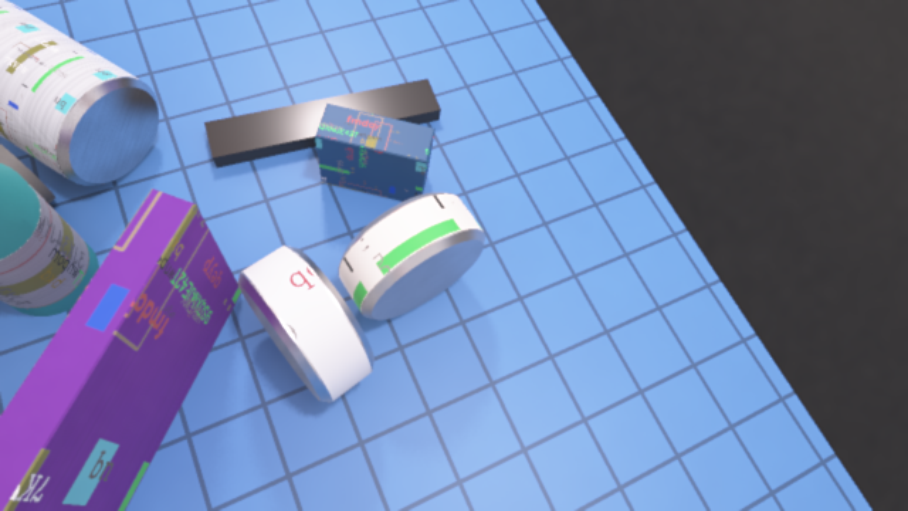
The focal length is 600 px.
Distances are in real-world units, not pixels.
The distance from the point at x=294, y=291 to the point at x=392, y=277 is 2.0 inches.
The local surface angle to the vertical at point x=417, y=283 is 0°.
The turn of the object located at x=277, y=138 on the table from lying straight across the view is 20°.
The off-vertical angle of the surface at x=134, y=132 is 0°.
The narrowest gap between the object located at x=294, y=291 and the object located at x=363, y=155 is 2.9 inches.
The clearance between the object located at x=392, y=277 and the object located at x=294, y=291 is 0.4 inches.
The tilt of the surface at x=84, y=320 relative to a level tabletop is 0°.
